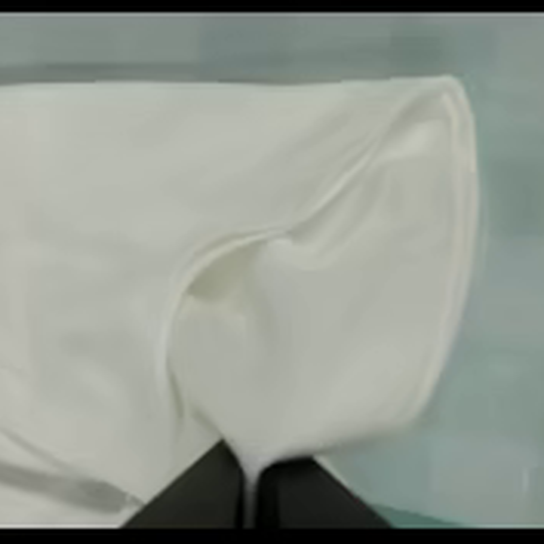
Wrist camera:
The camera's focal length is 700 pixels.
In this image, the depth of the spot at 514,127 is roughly 27.4 cm.
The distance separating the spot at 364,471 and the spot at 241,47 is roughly 18.9 cm.
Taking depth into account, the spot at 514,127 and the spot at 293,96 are 8.6 cm apart.
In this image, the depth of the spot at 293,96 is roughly 29.0 cm.
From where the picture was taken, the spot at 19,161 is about 31.2 cm away.
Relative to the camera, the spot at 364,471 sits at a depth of 30.8 cm.
